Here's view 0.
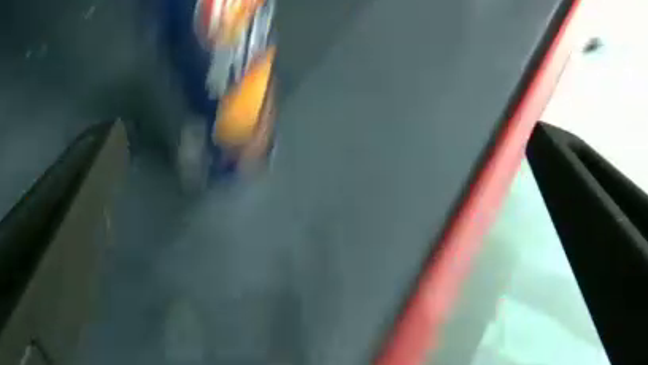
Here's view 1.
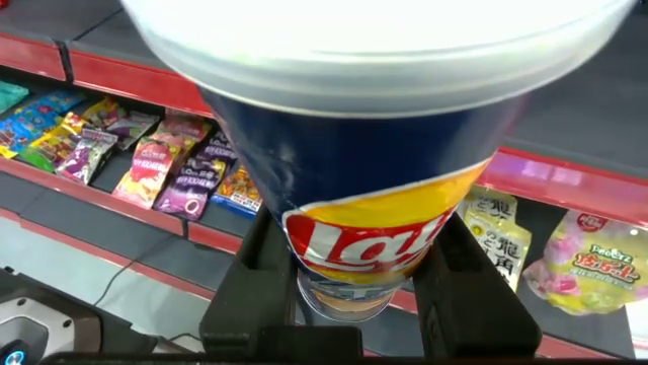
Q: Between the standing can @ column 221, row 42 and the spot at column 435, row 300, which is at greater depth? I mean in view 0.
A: spot at column 435, row 300
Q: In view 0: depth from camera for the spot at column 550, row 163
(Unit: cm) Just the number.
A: 12.1
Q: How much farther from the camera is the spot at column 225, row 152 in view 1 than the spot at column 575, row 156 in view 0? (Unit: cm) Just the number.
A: 69.3
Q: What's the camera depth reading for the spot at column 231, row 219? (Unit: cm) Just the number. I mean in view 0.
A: 33.3
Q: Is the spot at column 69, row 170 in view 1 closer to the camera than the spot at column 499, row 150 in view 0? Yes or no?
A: No.
